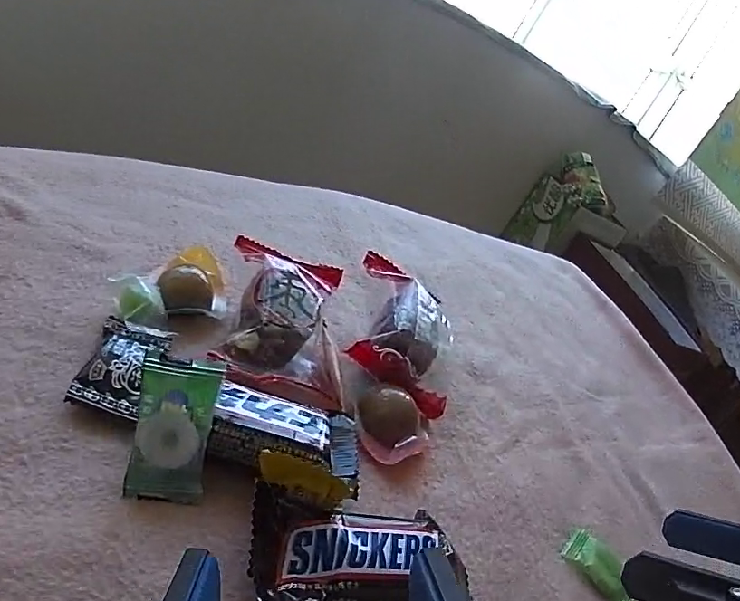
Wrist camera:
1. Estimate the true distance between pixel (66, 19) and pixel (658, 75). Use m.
2.194
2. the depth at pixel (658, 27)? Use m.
1.815
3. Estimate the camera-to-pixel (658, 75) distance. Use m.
1.979
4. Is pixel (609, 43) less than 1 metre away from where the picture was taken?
no
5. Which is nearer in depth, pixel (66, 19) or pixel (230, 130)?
pixel (66, 19)
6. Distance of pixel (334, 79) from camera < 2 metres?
yes
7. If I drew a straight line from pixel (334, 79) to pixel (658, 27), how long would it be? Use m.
1.777
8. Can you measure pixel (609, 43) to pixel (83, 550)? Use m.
2.223
